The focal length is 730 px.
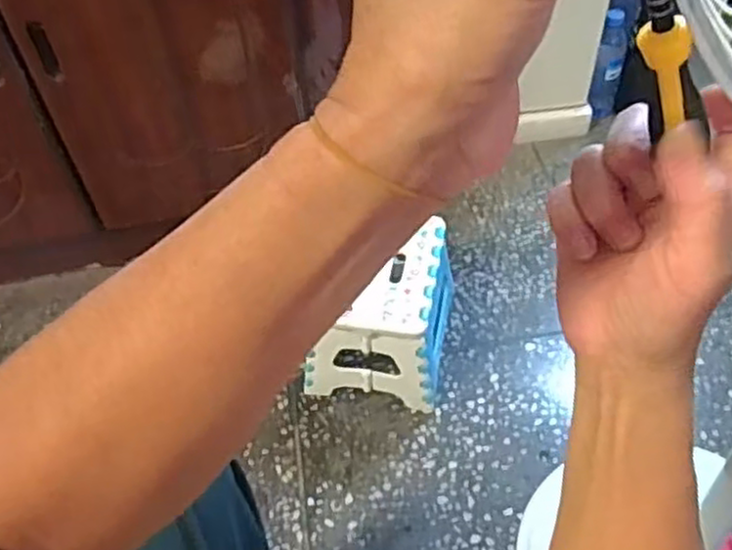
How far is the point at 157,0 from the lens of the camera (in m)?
0.863

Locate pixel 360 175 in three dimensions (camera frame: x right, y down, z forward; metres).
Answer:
(-0.002, -0.028, 0.203)

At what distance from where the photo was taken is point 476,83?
19.1cm

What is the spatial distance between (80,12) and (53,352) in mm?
756

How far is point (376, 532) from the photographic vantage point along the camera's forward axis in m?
0.895

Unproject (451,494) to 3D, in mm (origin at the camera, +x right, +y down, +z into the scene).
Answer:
(107, 277, 924)

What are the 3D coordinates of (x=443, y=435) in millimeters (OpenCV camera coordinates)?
(103, 213, 975)

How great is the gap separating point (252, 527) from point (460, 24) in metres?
0.457

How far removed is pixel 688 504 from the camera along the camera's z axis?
30.4cm

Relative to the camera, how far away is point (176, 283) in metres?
0.215

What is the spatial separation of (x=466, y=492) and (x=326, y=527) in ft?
0.590

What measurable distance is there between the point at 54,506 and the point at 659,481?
230 millimetres

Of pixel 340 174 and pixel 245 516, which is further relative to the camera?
pixel 245 516

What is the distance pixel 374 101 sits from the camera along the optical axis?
19.5cm

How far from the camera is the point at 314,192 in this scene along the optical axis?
0.672 feet

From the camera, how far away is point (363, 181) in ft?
0.670

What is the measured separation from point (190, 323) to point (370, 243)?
0.191ft

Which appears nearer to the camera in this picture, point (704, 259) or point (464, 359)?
point (704, 259)

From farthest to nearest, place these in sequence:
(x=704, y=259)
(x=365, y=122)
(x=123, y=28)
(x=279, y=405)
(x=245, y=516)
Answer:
(x=279, y=405)
(x=123, y=28)
(x=245, y=516)
(x=704, y=259)
(x=365, y=122)

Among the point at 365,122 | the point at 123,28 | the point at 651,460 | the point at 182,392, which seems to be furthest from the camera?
the point at 123,28

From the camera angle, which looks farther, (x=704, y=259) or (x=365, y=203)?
(x=704, y=259)

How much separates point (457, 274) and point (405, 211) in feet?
3.059

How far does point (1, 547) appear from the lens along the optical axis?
0.709 ft
